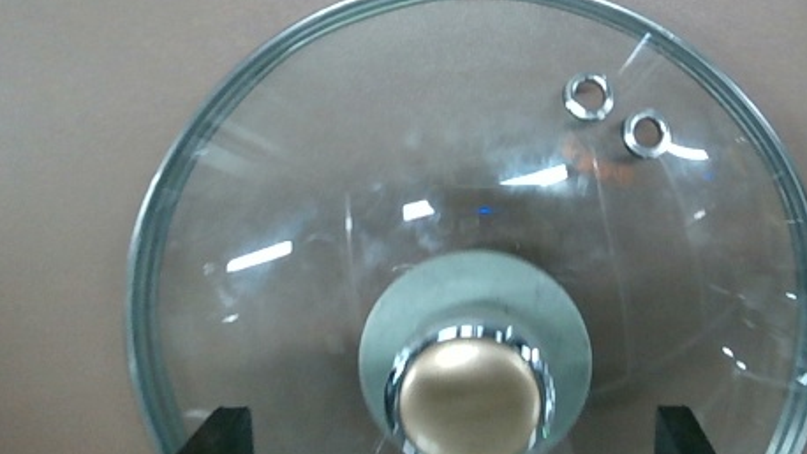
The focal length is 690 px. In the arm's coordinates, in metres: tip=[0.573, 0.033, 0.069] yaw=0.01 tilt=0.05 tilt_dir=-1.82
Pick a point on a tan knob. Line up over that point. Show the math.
Tan knob: at (467, 393)
Going straight down, the gripper lands at: (460, 391)
Offset right in the image ≈ 0.002 m
Offset up in the image ≈ 0.000 m
Image right, in the arm's axes = (cos(yaw), sin(yaw)) = (cos(0.01), sin(0.01)) = (1.000, 0.010)
Image up, in the arm's axes = (-sin(yaw), cos(yaw)) = (-0.010, 1.000)
Move = offset right · image right + offset up · image up = 0.002 · (1.000, 0.010) + 0.000 · (-0.010, 1.000) = (0.002, 0.000) m
Goal = tip + move = (0.573, 0.033) + (0.002, 0.000) = (0.575, 0.033) m
Length of the move = √(0.002² + 0.000²) = 0.002 m
Lined up before the move (within 0.02 m)? 0.002 < 0.02, so yes
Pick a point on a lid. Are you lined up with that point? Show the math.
Lid: at (476, 222)
Going straight down, the gripper lands at: (460, 391)
Offset right in the image ≈ 0.002 m
Offset up in the image ≈ 0.032 m
Image right, in the arm's axes = (cos(yaw), sin(yaw)) = (cos(0.01), sin(0.01)) = (1.000, 0.010)
Image up, in the arm's axes = (-sin(yaw), cos(yaw)) = (-0.010, 1.000)
Move = offset right · image right + offset up · image up = 0.002 · (1.000, 0.010) + 0.032 · (-0.010, 1.000) = (0.002, 0.032) m
Goal = tip + move = (0.573, 0.033) + (0.002, 0.032) = (0.575, 0.065) m
Length of the move = √(0.002² + 0.032²) = 0.032 m
Lined up (within 0.02 m)? 0.032 ≥ 0.02, so no
